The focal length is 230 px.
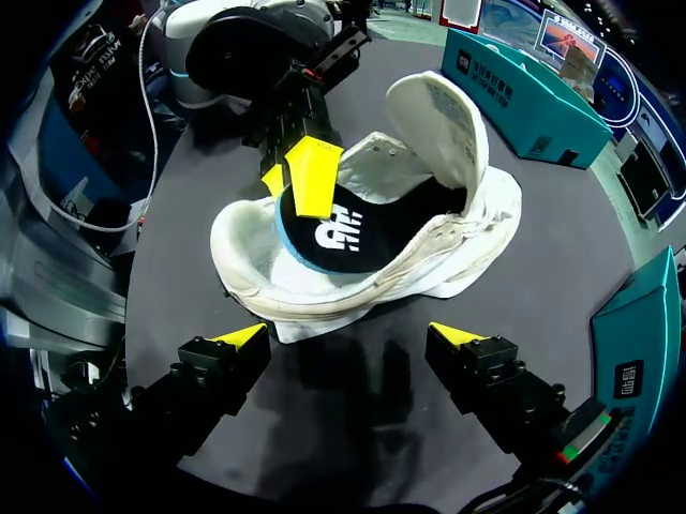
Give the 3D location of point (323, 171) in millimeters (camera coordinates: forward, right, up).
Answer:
(110, -12, 37)

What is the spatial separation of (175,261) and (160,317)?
2.82 inches

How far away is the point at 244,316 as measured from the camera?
0.633ft

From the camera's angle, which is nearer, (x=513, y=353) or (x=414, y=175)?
(x=513, y=353)

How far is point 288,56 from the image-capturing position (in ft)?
0.35

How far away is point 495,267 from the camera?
0.21 m

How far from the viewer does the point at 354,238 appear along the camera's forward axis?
14.2 centimetres

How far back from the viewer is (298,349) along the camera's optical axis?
0.592 feet

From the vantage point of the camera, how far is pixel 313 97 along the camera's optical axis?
112 mm

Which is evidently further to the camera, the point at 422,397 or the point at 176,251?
the point at 176,251

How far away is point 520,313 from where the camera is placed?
0.599 ft

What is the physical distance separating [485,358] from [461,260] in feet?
0.33

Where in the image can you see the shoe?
(440, 261)

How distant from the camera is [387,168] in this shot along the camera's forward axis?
0.494 ft

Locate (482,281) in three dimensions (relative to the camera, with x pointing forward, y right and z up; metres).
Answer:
(0.201, 0.139, -0.036)

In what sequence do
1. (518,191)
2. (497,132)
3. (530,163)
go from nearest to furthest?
(518,191) < (530,163) < (497,132)

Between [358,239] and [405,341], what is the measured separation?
0.10 m

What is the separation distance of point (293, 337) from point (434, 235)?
13.9 centimetres
